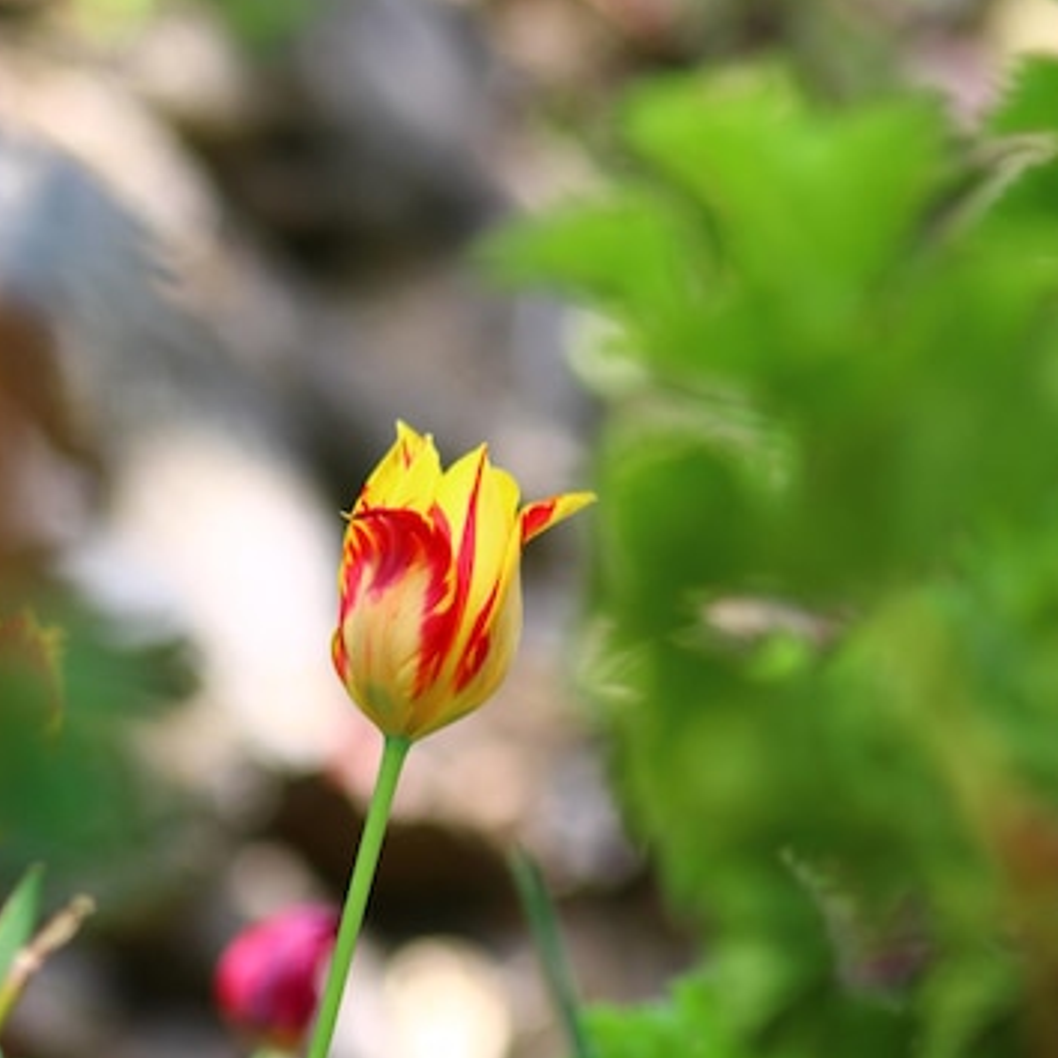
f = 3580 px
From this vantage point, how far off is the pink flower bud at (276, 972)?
86.2 cm
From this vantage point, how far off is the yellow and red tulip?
65.8 cm
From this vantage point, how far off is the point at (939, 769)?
58.6 cm
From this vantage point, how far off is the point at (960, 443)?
59.6 cm
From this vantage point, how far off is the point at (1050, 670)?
61.8 cm
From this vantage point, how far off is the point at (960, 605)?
61.2 cm
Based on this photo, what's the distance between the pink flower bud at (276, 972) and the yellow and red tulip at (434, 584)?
22.6 cm
